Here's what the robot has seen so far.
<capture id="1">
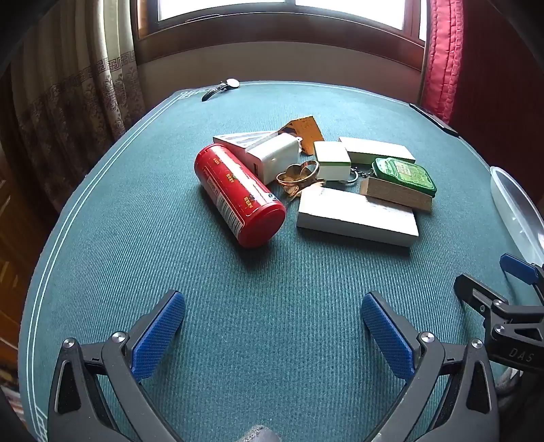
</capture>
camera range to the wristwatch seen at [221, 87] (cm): 35.6
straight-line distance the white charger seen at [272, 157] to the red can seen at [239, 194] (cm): 5.1
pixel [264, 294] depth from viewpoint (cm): 11.3
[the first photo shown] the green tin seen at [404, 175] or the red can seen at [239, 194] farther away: green tin
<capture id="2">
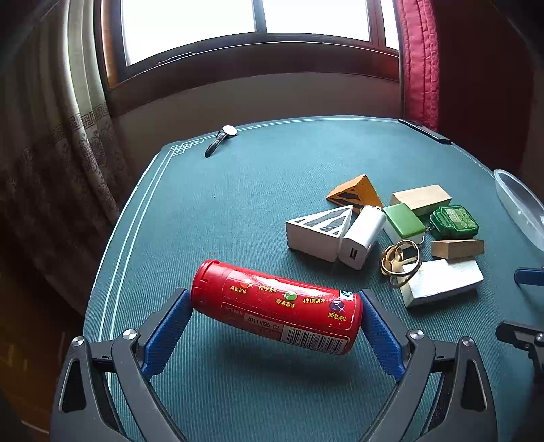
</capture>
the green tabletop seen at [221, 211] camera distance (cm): 22.2
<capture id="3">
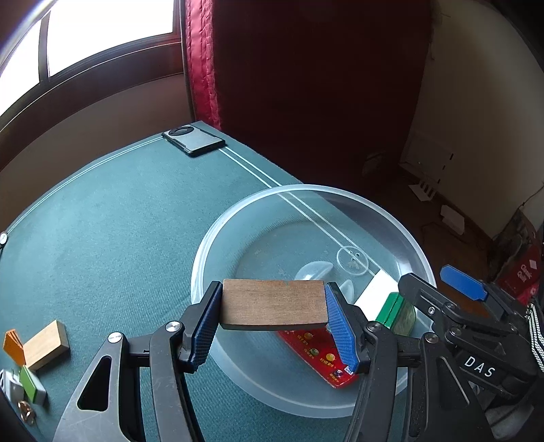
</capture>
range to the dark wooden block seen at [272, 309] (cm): 10.7
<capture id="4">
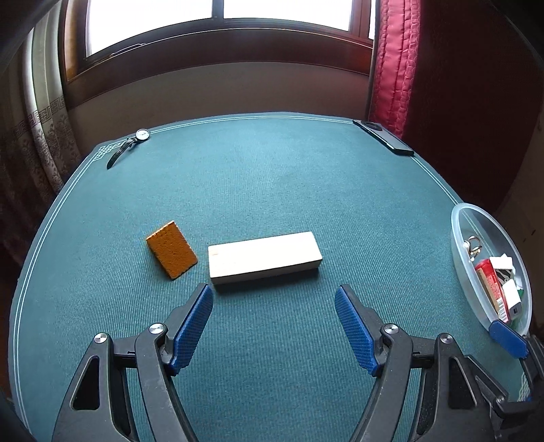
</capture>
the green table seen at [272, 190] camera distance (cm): 24.0
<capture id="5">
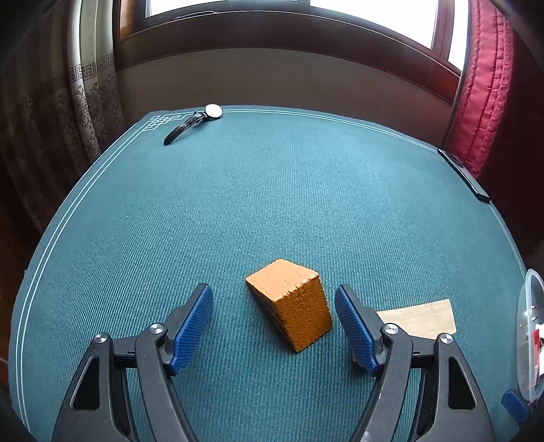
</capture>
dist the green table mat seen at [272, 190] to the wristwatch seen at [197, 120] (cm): 18.9
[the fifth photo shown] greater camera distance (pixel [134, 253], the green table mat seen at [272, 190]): green table mat seen at [272, 190]
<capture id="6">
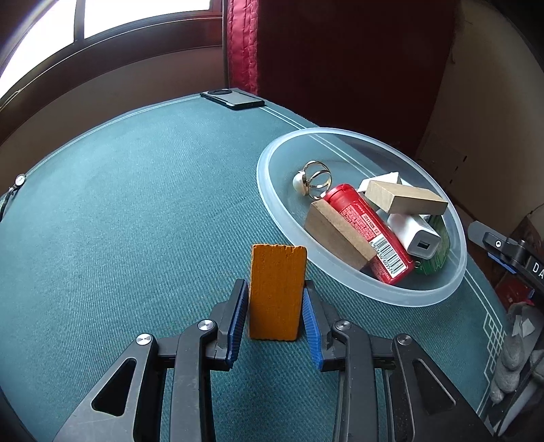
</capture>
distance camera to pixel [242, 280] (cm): 11.6
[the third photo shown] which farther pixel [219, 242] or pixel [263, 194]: pixel [263, 194]
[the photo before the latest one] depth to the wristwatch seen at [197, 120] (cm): 27.2
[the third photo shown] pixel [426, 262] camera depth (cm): 17.4
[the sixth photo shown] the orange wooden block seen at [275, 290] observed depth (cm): 11.2
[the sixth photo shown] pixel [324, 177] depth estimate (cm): 22.1
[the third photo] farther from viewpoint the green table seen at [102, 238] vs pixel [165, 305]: green table seen at [102, 238]
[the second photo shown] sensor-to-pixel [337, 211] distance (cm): 15.8
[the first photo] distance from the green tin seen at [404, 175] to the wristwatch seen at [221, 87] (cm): 39.1
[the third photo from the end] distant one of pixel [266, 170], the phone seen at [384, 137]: phone seen at [384, 137]
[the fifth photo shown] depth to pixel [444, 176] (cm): 27.5
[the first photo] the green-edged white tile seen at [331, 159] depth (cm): 15.8
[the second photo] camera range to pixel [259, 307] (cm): 9.6
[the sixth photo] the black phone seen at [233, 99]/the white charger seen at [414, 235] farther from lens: black phone
